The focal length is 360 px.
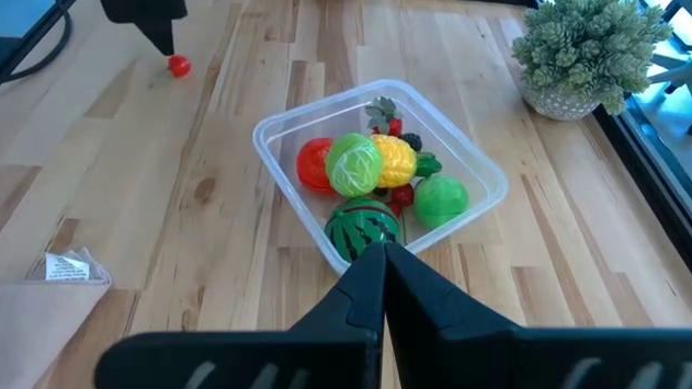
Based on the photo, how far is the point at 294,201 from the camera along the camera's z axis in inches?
10.89

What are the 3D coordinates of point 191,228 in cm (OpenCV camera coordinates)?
(-14.6, 3.2, 33.4)

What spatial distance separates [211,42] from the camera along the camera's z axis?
0.52 metres

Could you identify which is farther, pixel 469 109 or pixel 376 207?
pixel 469 109

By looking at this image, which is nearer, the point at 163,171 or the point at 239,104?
the point at 163,171

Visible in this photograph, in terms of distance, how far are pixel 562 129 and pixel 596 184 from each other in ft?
0.31

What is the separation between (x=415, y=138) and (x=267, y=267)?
195 millimetres

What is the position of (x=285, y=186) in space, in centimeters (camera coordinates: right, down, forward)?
(-4.8, -0.6, 28.6)

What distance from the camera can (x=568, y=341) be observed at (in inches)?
1.32

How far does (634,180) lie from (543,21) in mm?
227

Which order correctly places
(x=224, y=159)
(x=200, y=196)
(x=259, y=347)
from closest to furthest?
(x=259, y=347) → (x=200, y=196) → (x=224, y=159)

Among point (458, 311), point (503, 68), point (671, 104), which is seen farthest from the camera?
point (671, 104)

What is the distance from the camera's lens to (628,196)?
1.369ft

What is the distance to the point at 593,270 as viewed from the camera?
1.149 feet

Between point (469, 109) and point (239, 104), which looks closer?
point (239, 104)

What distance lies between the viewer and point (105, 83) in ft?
1.46

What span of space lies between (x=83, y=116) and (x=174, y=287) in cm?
25.4

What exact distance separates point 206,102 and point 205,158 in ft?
0.31

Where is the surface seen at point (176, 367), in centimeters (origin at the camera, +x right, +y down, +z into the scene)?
(-1.7, 1.8, 3.6)

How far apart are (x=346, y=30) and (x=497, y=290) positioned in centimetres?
46.2

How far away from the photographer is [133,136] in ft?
1.30

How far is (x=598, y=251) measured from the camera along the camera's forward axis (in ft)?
1.20

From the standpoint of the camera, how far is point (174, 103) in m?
0.43
